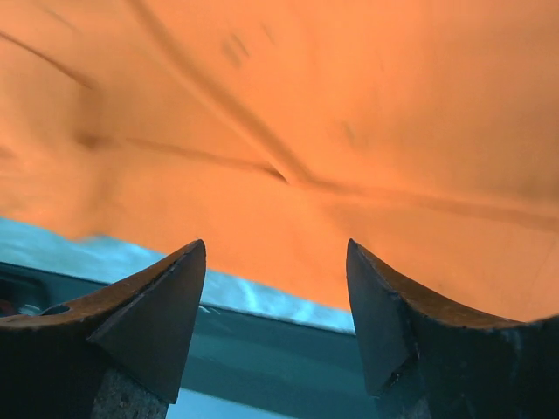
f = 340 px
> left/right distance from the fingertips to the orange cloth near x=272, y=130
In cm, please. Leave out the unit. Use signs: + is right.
-0.5
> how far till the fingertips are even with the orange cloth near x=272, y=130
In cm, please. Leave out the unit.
11.6
